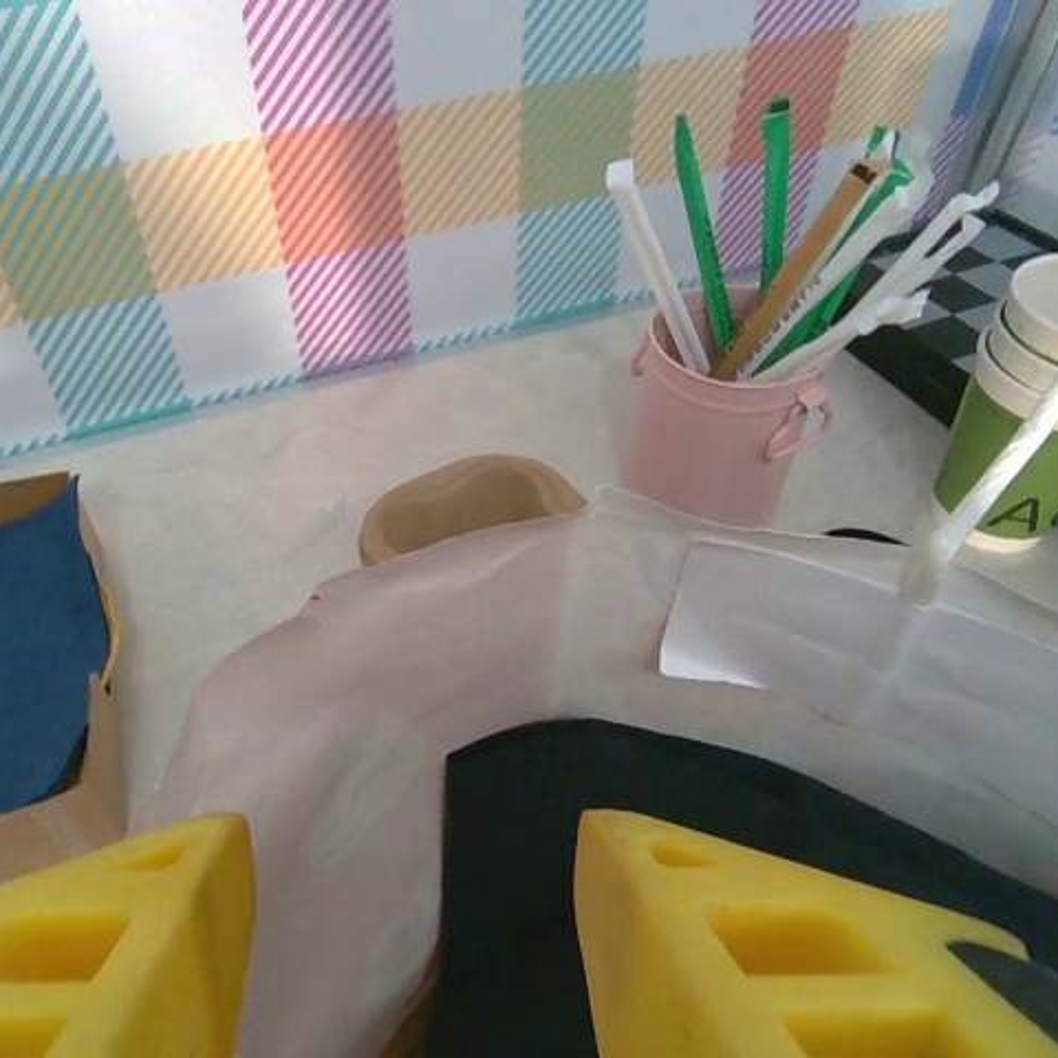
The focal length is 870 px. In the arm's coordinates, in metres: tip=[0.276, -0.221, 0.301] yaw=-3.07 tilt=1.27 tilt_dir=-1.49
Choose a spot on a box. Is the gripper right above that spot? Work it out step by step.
Box: pixel (5, 847)
Where the gripper would land: below the image
Error right in the image: about -0.175 m
Error up in the image: about 0.128 m
Image right, in the arm's axes = (cos(yaw), sin(yaw)) = (cos(-3.07), sin(-3.07)) = (-0.997, -0.072)
Image up, in the arm's axes = (-sin(yaw), cos(yaw)) = (0.072, -0.997)
Move = error right * image right + error up * image up = -0.175 * (-0.997, -0.072) + 0.128 * (0.072, -0.997) = (0.184, -0.115) m
Target = tip + move = (0.276, -0.221) + (0.184, -0.115) = (0.460, -0.336) m
Length of the move = sqrt(0.184^2 + (-0.115)^2) = 0.217 m
Lined up (within 0.02 m)? 0.217 >= 0.02, so no
